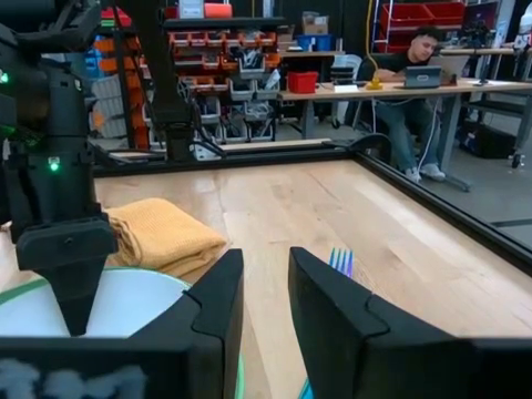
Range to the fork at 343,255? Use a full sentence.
The distance between the lens and the fork at 343,255 is 395mm.
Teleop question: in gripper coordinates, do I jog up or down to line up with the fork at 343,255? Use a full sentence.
In the end effector's frame, pointing straight at the fork at 343,255 requires the gripper to move down.
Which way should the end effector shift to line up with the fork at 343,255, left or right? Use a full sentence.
The side of the gripper that the fork at 343,255 is on is the right.
